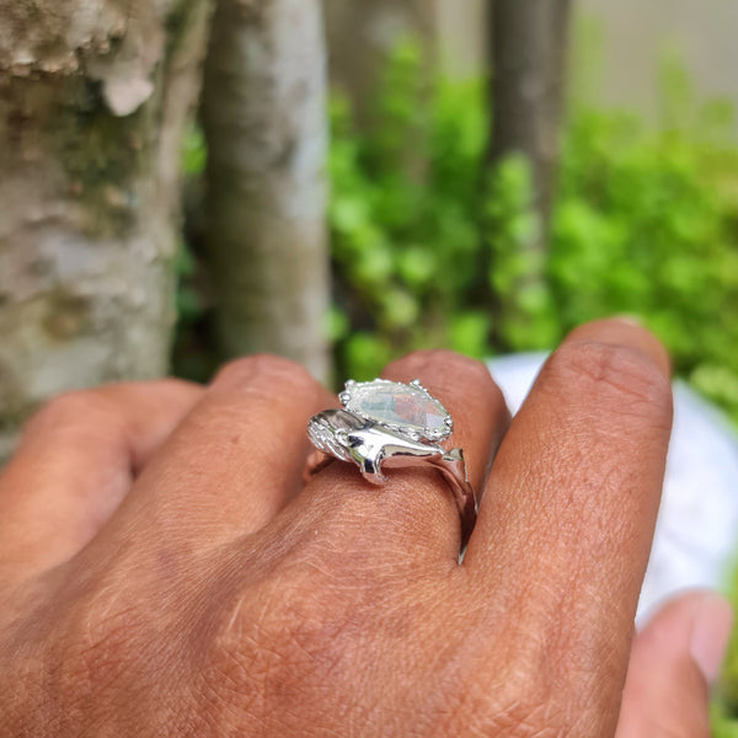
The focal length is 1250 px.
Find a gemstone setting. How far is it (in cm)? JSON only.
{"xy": [399, 407], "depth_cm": 15.8}
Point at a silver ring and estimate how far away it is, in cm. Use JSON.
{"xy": [392, 438], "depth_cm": 15.1}
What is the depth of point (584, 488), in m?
0.151
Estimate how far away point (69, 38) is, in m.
0.167
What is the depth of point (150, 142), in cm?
19.8
